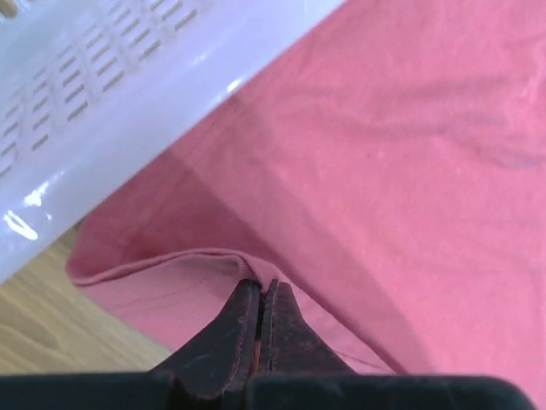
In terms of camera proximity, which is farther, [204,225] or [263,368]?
[204,225]

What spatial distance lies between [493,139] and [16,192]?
22.2cm

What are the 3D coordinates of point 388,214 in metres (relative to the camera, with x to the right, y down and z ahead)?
(0.059, 0.005, 0.235)

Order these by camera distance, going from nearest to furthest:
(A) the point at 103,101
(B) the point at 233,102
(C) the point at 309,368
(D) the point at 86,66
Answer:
(C) the point at 309,368 < (A) the point at 103,101 < (D) the point at 86,66 < (B) the point at 233,102

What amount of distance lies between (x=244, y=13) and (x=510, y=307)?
26.3 cm

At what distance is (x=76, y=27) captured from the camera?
0.509 feet

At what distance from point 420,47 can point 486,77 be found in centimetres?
4.1

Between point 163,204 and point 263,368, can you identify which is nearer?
point 263,368

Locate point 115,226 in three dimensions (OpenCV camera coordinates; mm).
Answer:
(-69, 10, 201)

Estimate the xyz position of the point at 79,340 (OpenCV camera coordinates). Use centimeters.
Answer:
(-9.2, 6.4, 21.4)

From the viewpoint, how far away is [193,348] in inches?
3.51

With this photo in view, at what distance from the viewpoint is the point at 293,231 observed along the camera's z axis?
0.736 ft

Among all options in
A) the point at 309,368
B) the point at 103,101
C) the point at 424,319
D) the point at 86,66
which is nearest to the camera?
the point at 309,368

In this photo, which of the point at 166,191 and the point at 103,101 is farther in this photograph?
the point at 166,191

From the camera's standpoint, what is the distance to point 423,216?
24.1 centimetres

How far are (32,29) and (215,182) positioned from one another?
88 mm

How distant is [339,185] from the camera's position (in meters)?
0.223

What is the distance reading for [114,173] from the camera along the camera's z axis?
0.094 metres

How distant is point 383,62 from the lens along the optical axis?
210mm

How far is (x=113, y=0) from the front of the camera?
15.2 centimetres

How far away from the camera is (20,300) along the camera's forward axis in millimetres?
201

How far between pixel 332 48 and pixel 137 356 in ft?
0.563

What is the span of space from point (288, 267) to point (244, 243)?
2.7cm
